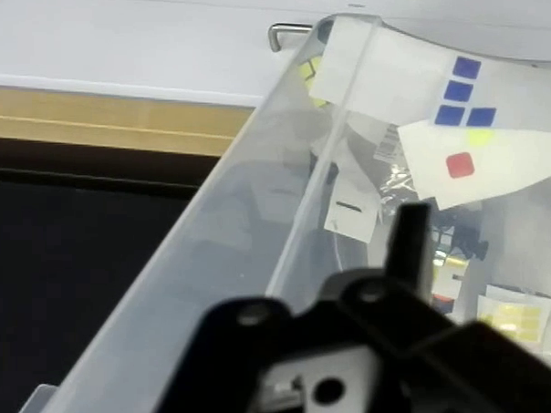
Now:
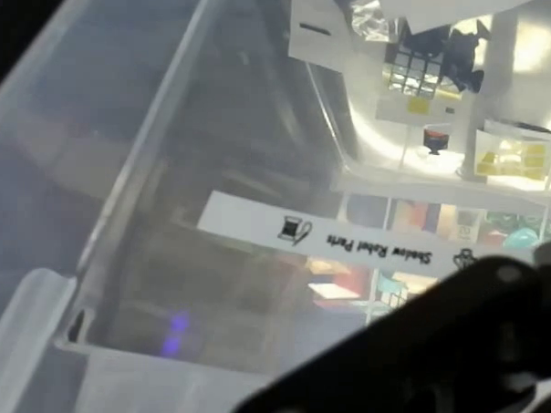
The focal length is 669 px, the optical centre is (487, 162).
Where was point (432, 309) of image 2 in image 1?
on the gripper
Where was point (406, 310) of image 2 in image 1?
on the gripper
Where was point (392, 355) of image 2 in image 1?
on the gripper
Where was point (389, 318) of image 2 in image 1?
on the gripper
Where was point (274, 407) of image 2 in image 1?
on the gripper
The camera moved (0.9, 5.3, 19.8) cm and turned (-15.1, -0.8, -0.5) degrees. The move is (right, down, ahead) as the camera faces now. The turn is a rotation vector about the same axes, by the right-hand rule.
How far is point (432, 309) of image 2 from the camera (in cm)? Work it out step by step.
Match in image 1: it moves with the camera, so can't triangulate
Depth ~ 10.9 cm
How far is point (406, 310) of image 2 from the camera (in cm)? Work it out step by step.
Match in image 1: it moves with the camera, so can't triangulate
Depth ~ 10.9 cm
